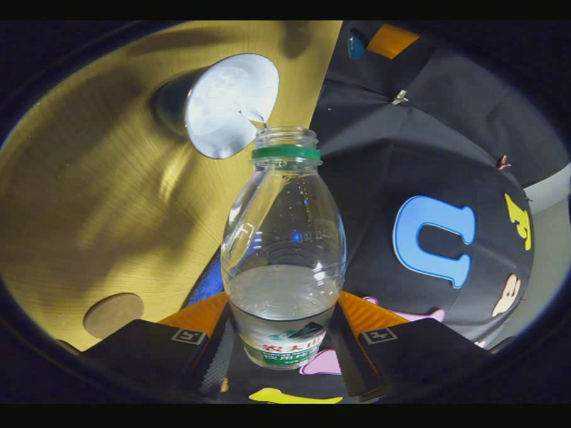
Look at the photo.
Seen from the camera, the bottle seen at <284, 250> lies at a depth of 9 centimetres.
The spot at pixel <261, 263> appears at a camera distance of 9 centimetres.
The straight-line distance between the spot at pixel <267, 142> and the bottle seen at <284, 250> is 6 centimetres.
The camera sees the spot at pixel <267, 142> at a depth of 10 centimetres.
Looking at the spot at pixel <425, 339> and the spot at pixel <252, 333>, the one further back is the spot at pixel <252, 333>.
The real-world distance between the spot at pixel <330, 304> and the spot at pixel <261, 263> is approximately 5 centimetres.
